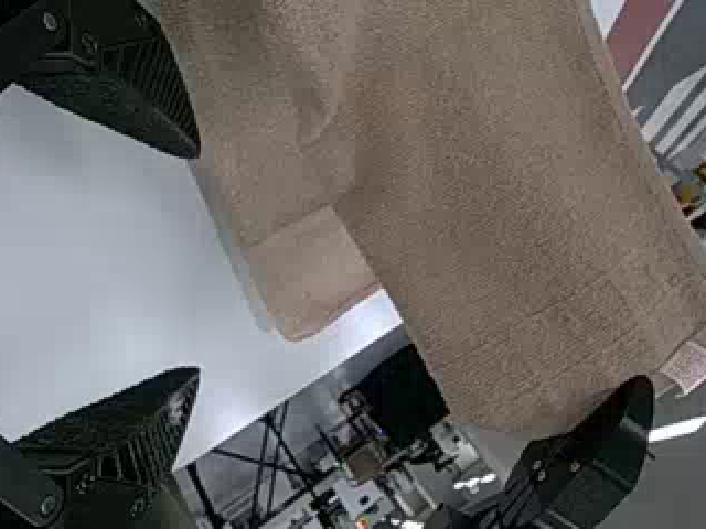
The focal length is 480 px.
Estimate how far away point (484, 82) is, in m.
0.231
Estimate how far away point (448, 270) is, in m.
0.250
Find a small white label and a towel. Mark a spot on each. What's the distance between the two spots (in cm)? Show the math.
Small white label: pixel (691, 364), depth ≈ 23.8 cm
Towel: pixel (422, 115), depth ≈ 23.8 cm
Gap in the image plane ≈ 18.4 cm
Depth gap = 23.8 - 23.8 = 0.0 cm
Total distance = √(gap in the image plane² + depth gap²) = √(18.4² + 0.0²) = 18.4 cm
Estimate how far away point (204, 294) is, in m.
0.373
